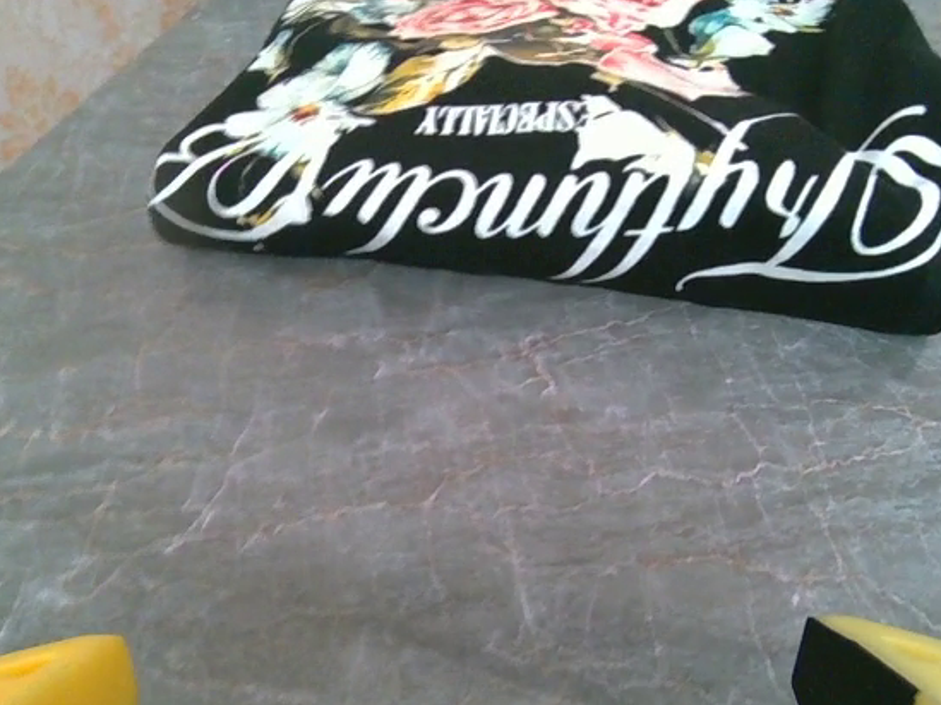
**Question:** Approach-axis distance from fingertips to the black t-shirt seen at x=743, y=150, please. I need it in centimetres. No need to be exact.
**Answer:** About 11 centimetres

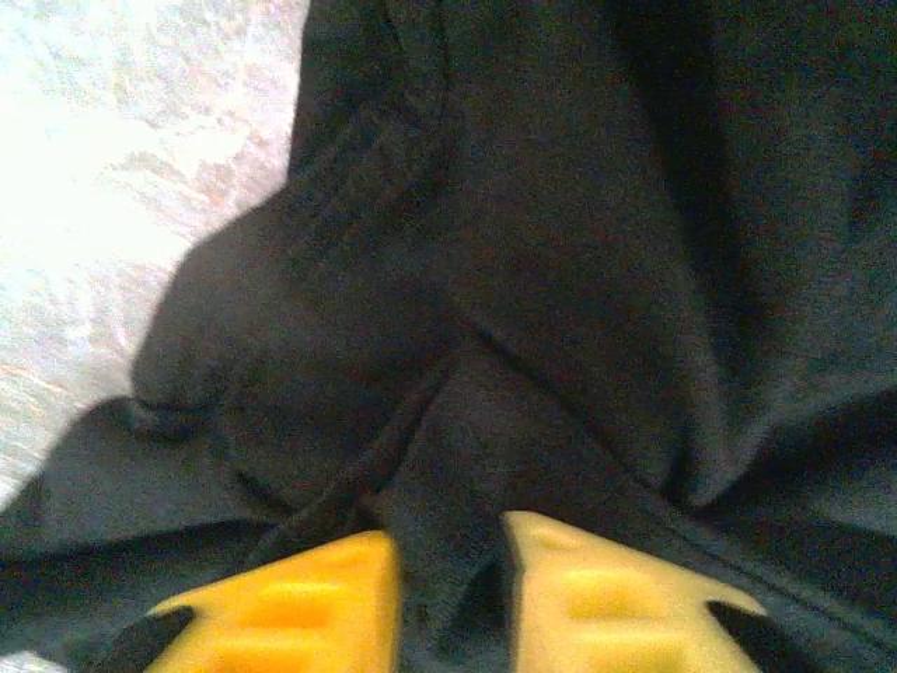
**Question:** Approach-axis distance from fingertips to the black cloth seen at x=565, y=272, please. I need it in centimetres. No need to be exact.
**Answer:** About 2 centimetres

